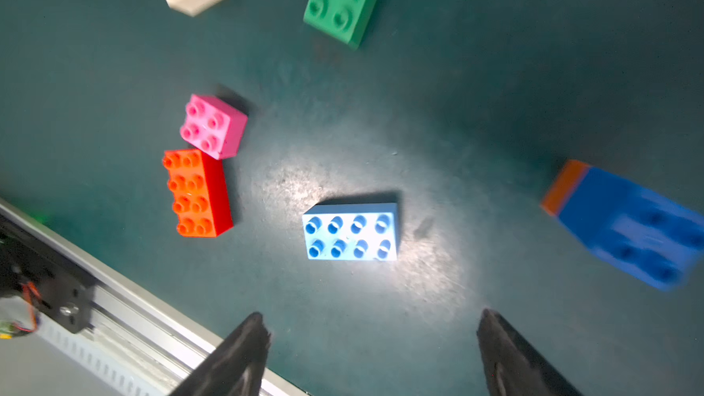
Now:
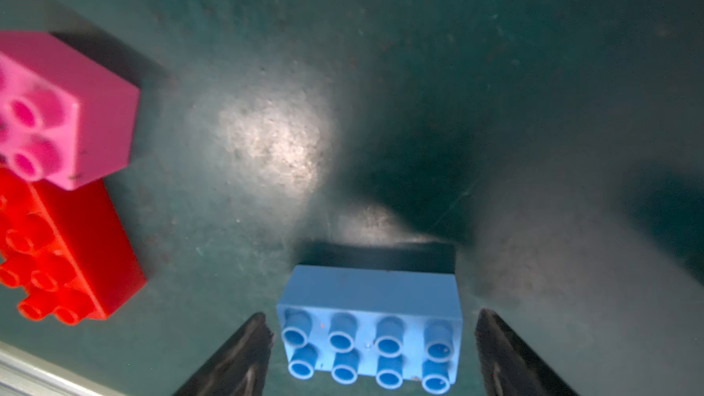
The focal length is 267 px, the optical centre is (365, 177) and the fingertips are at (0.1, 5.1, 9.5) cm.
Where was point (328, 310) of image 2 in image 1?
[328, 215]
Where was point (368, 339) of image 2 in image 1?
[347, 228]
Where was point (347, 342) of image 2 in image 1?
[336, 229]
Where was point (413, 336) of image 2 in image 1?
[370, 224]
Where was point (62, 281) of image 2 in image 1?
[202, 210]
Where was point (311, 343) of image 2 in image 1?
[318, 236]
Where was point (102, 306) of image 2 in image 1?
[215, 229]
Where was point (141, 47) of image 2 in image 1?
[252, 98]
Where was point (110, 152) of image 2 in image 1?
[233, 144]
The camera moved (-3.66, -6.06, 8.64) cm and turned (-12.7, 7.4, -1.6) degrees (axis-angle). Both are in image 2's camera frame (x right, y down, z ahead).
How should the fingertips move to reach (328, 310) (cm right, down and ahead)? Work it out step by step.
Same point in image 1: (328, 215)
Lens distortion: small
Without the rotation = (328, 215) rotated by (12.7, -7.4, 1.6) degrees = (292, 154)
Shift in y = 154 - 310 = -156 px
Pixels from centre = 154 - 177 = -23 px
Depth = (focal length · move down - pixels from centre · move ahead) / shift = (267 · (-6.06) - (-23) · 8.64) / (-156) = (-1618.02 - (-198.72)) / (-156) = -1419.3 / (-156) = 9.1 cm
Right of the camera ≈ -1.3 cm
Down from the camera ≈ 4.2 cm
Offset = (right, down, depth) - fingertips = (-1.3, 4.2, 9.1) - (0.1, 5.1, 9.5) = (-1.4, -0.9, -0.4) cm
Between the fingers? yes
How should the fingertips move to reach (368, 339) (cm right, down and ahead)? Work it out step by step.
Same point in image 1: (347, 228)
Lens distortion: small
Without the rotation = (347, 228) rotated by (12.7, -7.4, 1.6) degrees = (312, 167)
Shift in y = 167 - 339 = -172 px
Pixels from centre = 167 - 177 = -10 px
Depth = (focal length · move down - pixels from centre · move ahead) / shift = (267 · (-6.06) - (-10) · 8.64) / (-172) = (-1618.02 - (-86.4)) / (-172) = -1531.62 / (-172) = 8.9 cm
Right of the camera ≈ 0.1 cm
Down from the camera ≈ 5.0 cm
Offset = (right, down, depth) - fingertips = (0.1, 5.0, 8.9) - (0.1, 5.1, 9.5) = (0.0, -0.1, -0.6) cm
Between the fingers? yes
